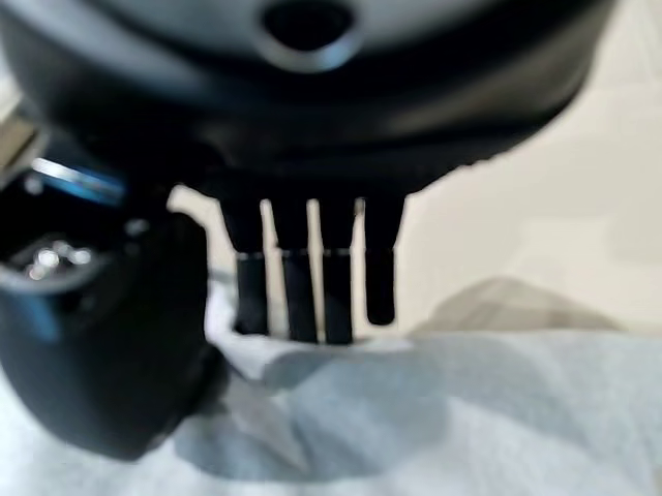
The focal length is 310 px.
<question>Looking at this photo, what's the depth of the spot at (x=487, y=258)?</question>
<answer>220 mm</answer>
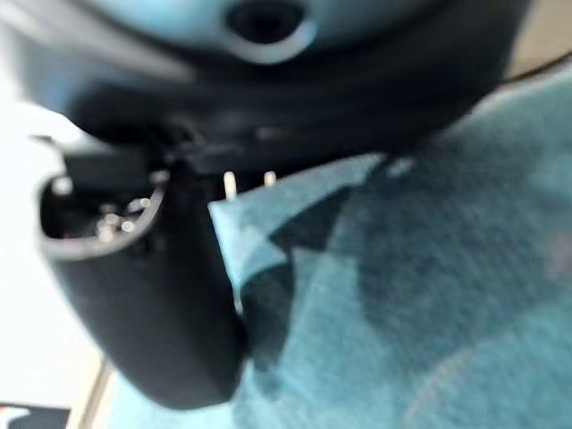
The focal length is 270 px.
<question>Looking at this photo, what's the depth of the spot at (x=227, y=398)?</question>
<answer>83 mm</answer>
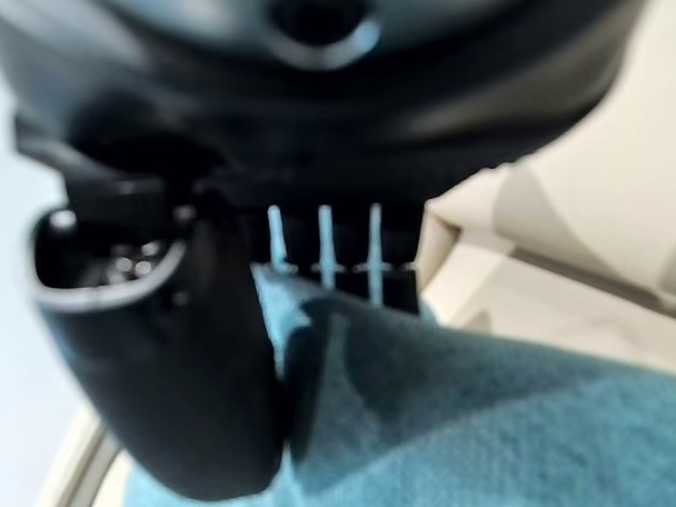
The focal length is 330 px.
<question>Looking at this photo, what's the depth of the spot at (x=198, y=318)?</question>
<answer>62 mm</answer>
